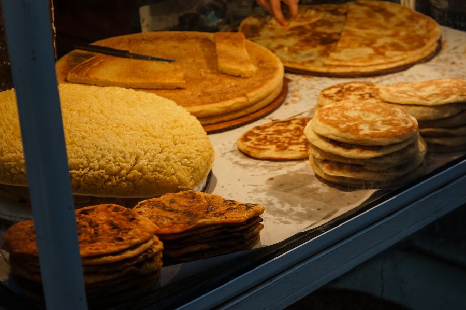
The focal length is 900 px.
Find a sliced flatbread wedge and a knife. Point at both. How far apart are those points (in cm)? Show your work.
Sliced flatbread wedge: pixel (233, 54), depth ≈ 165.5 cm
Knife: pixel (117, 52), depth ≈ 160.9 cm
Difference across the image ≈ 20.9 cm
Depth difference = 165.5 - 160.9 = 4.6 cm
Total distance = √(difference across the image² + depth difference²) = √(20.9² + 4.6²) = 21.4 cm
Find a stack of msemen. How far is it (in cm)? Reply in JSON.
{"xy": [201, 225], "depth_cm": 114.6}
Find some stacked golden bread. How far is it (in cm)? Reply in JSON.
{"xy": [191, 74], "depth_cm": 161.6}
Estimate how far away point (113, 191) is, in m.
1.210
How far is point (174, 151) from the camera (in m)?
1.261
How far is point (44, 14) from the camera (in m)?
0.961
